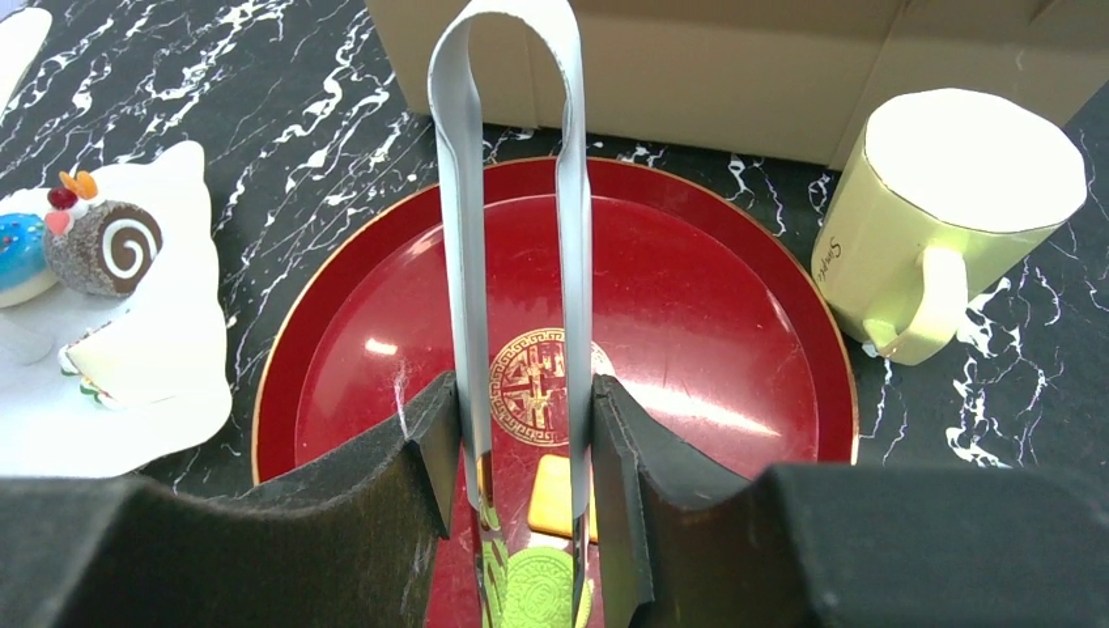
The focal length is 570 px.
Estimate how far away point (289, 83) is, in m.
0.48
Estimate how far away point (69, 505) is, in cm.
3.2
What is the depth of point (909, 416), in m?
0.29
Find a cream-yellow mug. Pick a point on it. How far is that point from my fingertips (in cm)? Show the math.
Where the fingertips would meet: at (525, 387), depth ≈ 14.9 cm
Cream-yellow mug: at (960, 189), depth ≈ 22.4 cm
Forward = object depth − fingertip depth = 22.4 − 14.9 = 7.5 cm
Right of the fingertips ≈ 17.0 cm
Down from the fingertips ≈ -7.0 cm
Total distance = √(forward² + right² + down²) = √(7.5² + 17.0² + (-7.0)²) = 19.9 cm
